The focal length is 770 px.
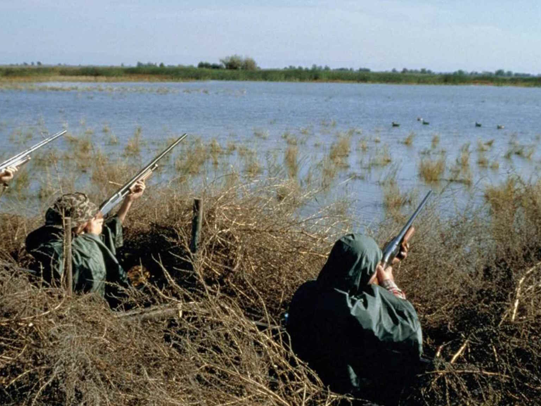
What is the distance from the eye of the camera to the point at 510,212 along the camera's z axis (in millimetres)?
6781

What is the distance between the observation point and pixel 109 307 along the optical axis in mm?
4509

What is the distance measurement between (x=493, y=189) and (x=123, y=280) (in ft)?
25.3

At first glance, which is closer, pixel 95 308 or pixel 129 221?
pixel 95 308

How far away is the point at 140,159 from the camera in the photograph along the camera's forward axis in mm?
12488

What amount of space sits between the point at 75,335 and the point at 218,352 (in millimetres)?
858

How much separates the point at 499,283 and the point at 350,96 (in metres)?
44.9

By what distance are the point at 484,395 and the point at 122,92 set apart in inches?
1705

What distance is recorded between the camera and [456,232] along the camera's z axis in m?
6.64

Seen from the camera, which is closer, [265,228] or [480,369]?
[480,369]

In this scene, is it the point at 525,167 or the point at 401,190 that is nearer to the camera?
the point at 401,190

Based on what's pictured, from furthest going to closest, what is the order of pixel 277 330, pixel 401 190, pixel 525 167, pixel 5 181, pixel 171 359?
pixel 525 167
pixel 401 190
pixel 5 181
pixel 277 330
pixel 171 359

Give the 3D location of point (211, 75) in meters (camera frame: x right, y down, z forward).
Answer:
(-5.84, -12.48, 75.90)

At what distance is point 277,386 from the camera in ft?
12.3

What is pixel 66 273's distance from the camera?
4639 millimetres

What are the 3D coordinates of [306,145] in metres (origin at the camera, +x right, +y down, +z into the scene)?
(0.94, -1.49, 20.15)

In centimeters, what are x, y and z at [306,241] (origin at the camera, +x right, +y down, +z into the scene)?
(26, 28, 560)

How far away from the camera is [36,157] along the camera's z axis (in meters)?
14.3

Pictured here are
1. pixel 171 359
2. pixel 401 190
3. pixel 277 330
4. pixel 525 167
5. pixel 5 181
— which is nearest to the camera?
pixel 171 359

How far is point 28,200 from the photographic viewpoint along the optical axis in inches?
351

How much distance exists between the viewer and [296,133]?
23.2 m

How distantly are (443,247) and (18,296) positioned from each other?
359cm

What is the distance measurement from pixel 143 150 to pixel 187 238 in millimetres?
12116
